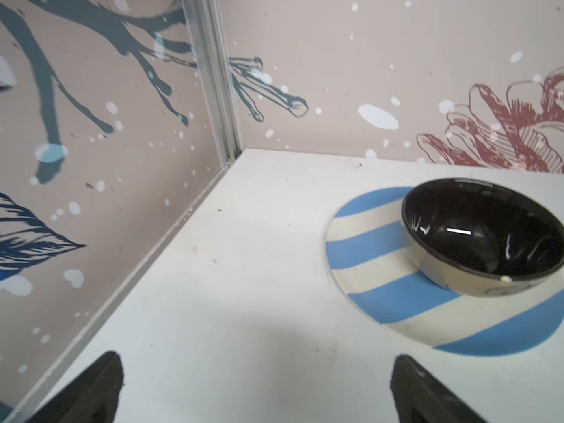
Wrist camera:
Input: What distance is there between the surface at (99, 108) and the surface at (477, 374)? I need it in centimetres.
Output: 43.0 centimetres
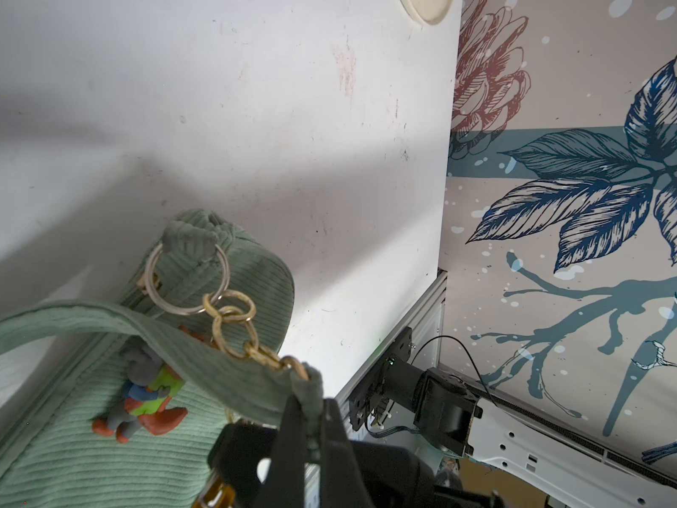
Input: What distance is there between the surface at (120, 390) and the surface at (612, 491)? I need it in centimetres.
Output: 47.6 centimetres
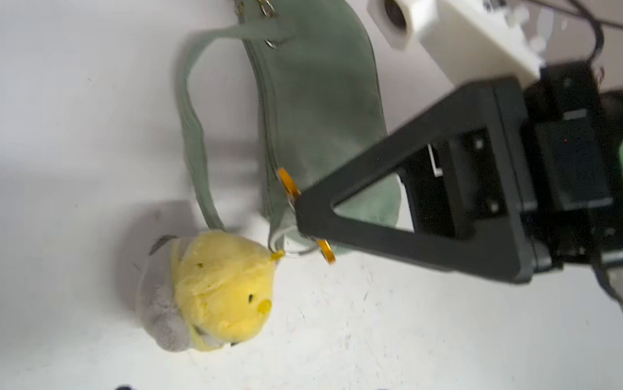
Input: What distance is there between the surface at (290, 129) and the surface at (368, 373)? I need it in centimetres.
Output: 20.0 centimetres
